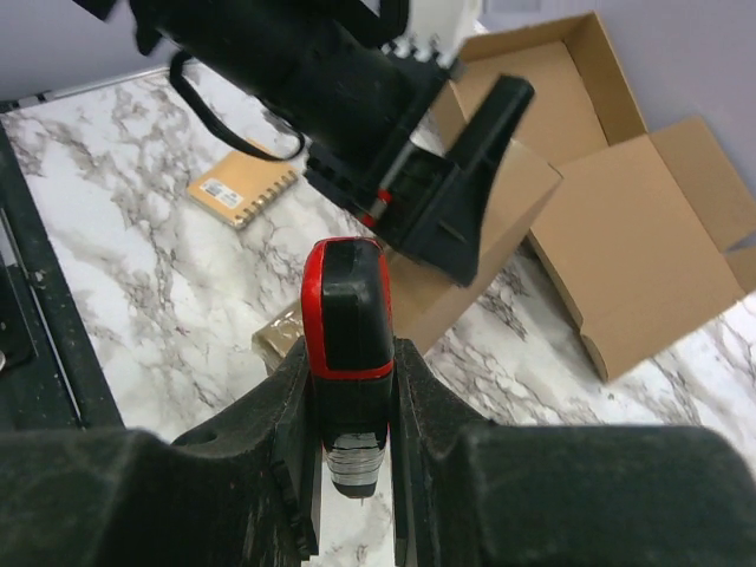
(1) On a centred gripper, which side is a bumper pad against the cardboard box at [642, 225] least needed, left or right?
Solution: left
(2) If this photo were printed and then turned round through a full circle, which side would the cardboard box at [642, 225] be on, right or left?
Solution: right
